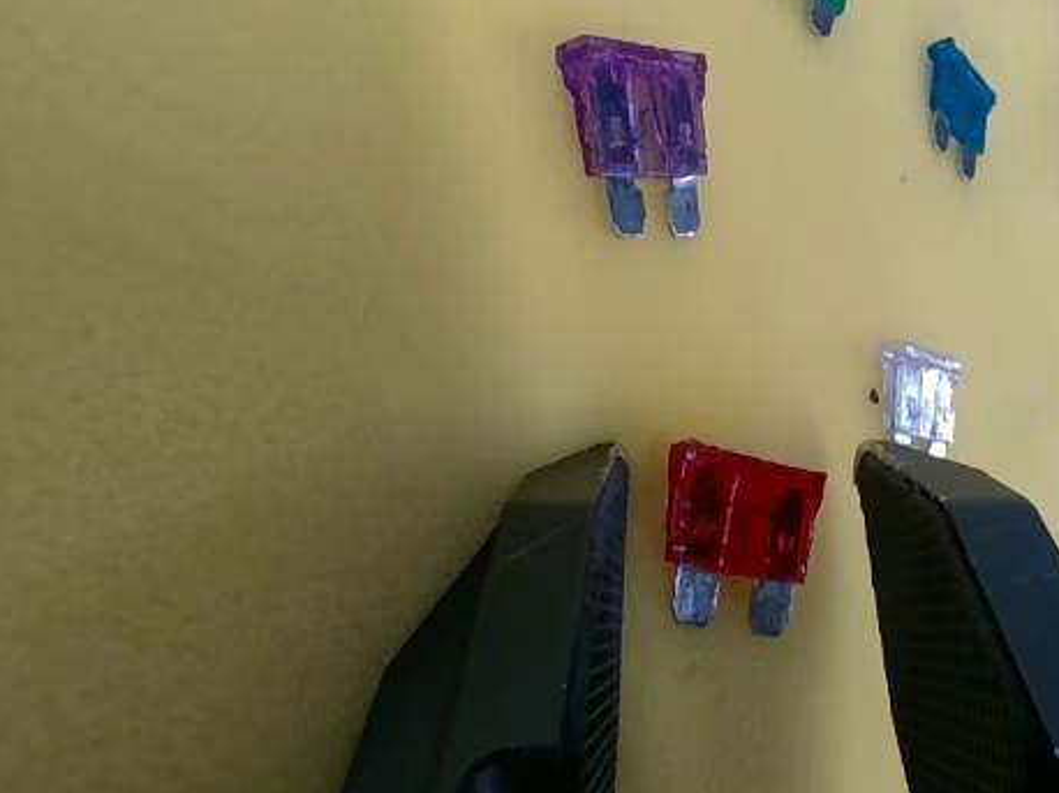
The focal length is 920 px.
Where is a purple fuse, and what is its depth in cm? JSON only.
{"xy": [637, 93], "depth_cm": 10.0}
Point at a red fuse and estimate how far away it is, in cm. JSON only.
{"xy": [743, 512], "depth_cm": 10.0}
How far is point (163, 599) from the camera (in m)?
0.07
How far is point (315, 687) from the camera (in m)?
0.07
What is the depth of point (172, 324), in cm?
6.9
